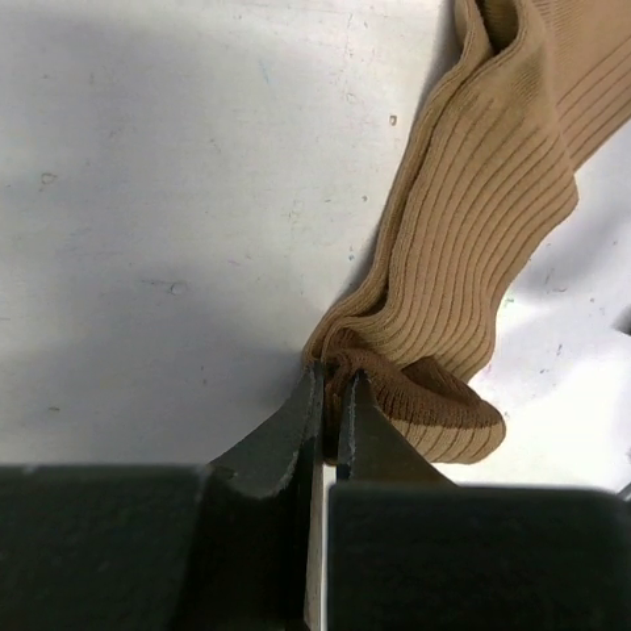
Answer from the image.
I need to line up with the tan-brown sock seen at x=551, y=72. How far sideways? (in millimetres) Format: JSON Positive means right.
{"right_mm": 66}

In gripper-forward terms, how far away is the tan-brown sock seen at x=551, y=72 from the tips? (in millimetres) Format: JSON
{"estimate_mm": 84}

